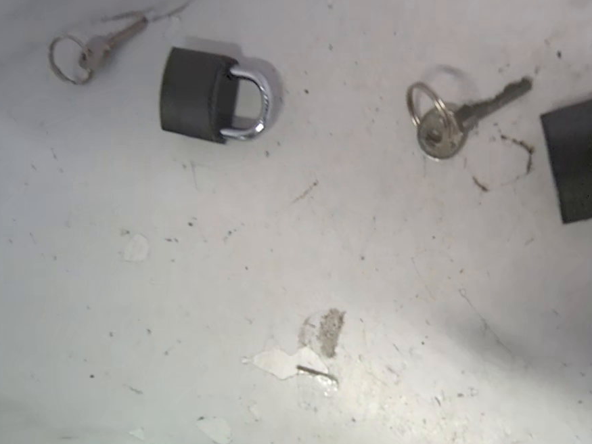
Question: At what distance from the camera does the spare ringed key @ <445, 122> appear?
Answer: approx. 0.145 meters

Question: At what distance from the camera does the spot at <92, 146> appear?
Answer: approx. 0.242 meters

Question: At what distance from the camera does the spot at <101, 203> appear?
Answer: approx. 0.239 meters

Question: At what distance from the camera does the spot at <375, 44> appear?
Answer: approx. 0.164 meters

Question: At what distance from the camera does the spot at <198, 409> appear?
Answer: approx. 0.208 meters

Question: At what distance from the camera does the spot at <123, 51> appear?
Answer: approx. 0.230 meters

